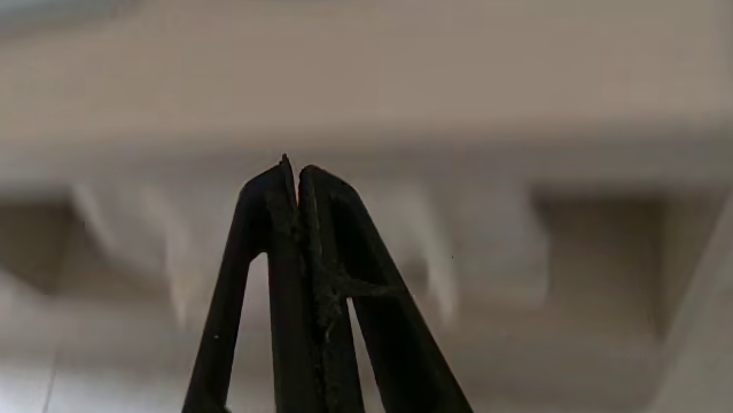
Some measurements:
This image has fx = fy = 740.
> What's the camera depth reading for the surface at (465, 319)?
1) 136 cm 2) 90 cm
2)
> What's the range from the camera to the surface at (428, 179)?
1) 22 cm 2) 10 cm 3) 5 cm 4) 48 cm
4)
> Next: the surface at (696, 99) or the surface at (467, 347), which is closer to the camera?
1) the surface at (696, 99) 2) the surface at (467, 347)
1)
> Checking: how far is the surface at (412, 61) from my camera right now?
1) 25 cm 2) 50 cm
2)
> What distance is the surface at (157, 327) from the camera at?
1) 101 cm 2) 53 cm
1)
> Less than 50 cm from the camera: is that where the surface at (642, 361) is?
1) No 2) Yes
1)
